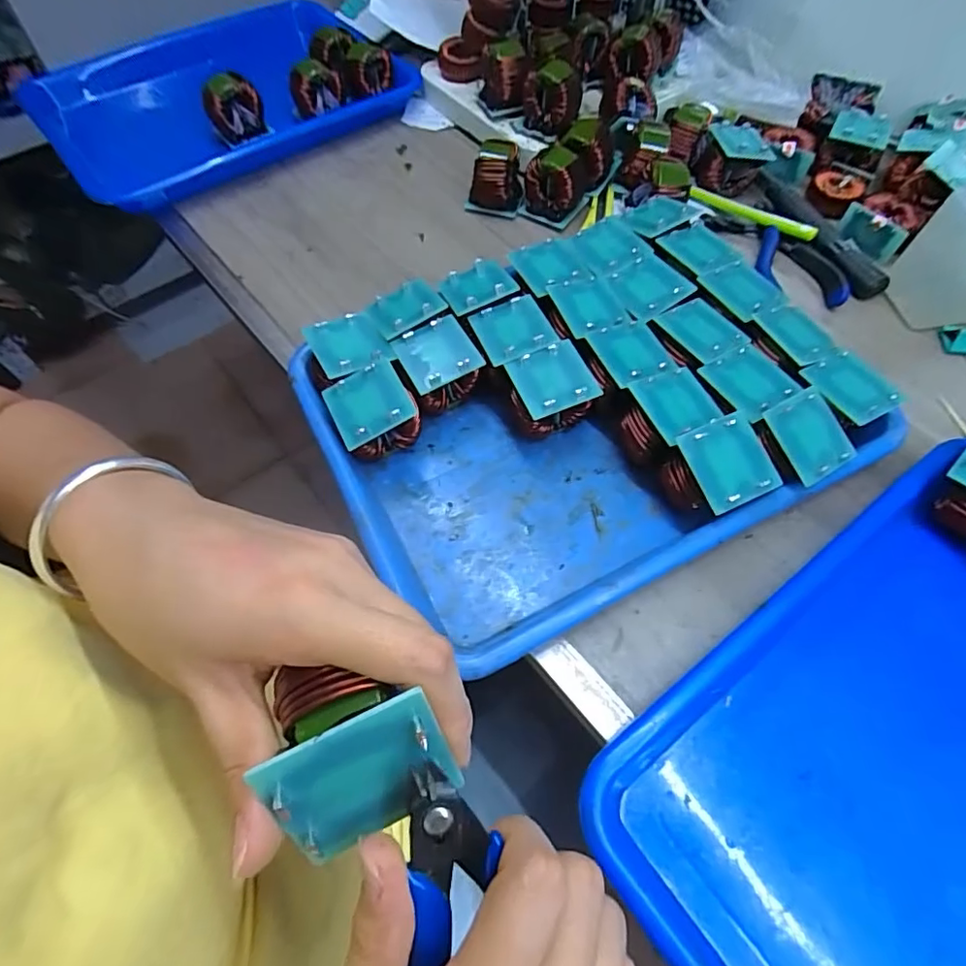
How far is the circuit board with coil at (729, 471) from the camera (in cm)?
30.7
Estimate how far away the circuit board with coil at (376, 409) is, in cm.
33.4
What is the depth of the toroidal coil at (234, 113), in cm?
50.9
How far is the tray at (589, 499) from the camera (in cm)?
34.3
